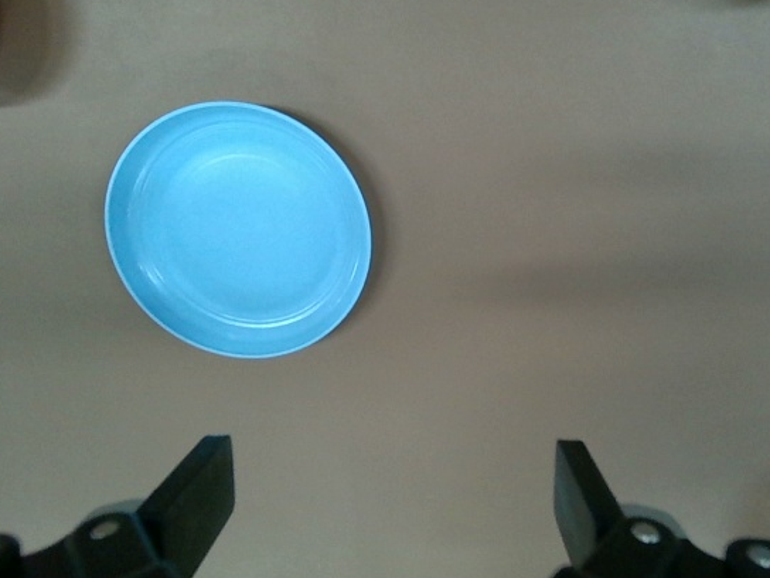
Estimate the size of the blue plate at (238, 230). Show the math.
Actual size: about 19.6 cm
Opposite edges: (106, 230), (370, 230)
Apparent size = 370 - 106 = 264 px
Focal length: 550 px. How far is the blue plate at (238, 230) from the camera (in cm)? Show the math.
Distance from the camera = focal length * actual size / apparent size = 550 * 19.6 / 264 = 40.8 cm
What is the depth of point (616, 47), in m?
0.38
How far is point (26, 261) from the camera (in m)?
0.44
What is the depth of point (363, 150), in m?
0.41
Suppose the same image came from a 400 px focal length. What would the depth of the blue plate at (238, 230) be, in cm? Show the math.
Distance from the camera = focal length * actual size / apparent size = 400 * 19.6 / 264 = 29.7 cm
